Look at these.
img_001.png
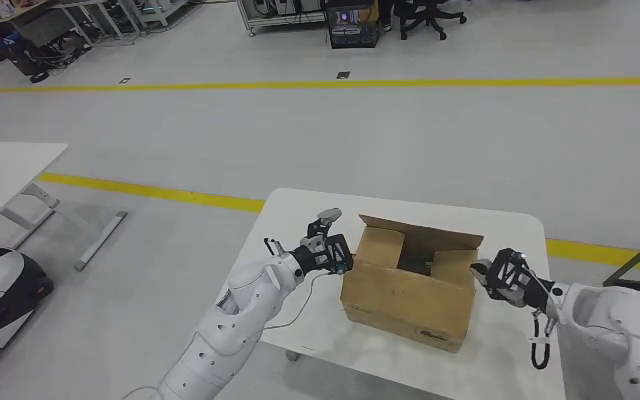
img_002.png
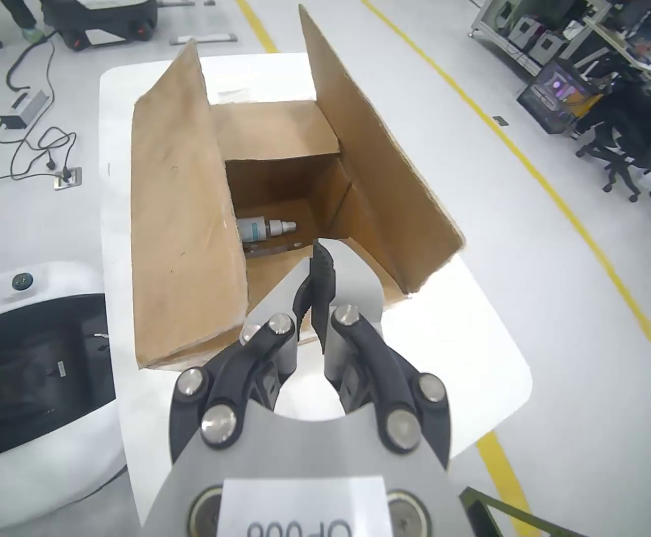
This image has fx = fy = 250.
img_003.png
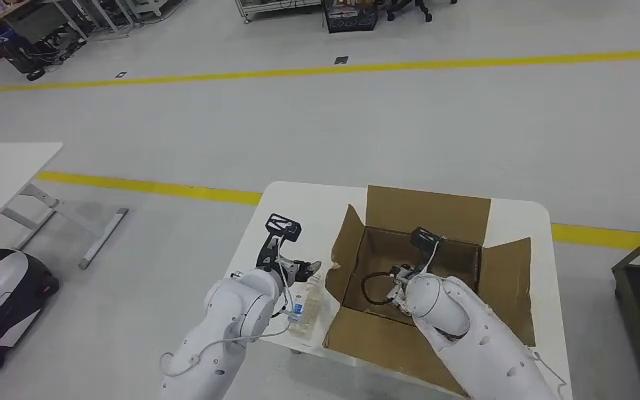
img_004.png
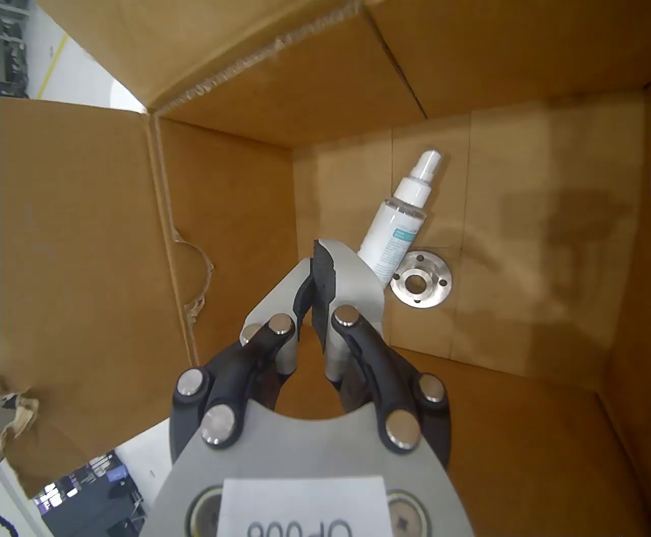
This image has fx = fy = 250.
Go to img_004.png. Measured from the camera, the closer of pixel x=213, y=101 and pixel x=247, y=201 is pixel x=213, y=101.
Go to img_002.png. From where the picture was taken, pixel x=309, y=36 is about 25.2 centimeters away.
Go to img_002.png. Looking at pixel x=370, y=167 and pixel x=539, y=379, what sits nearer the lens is pixel x=370, y=167.
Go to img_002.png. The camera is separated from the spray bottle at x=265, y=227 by 39.0 centimeters.
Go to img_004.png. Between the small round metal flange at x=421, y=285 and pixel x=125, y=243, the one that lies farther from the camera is the small round metal flange at x=421, y=285.
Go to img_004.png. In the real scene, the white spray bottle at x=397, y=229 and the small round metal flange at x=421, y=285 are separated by 6.4 centimeters, point to point.
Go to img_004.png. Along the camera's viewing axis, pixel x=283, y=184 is 27.2 centimeters out.
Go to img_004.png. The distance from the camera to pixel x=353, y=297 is 9.5 centimeters.
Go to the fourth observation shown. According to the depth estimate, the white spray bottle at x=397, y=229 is 19.6 centimeters from the camera.
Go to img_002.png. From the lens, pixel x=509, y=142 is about 174.6 centimeters away.
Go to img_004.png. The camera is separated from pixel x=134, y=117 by 14.6 centimeters.
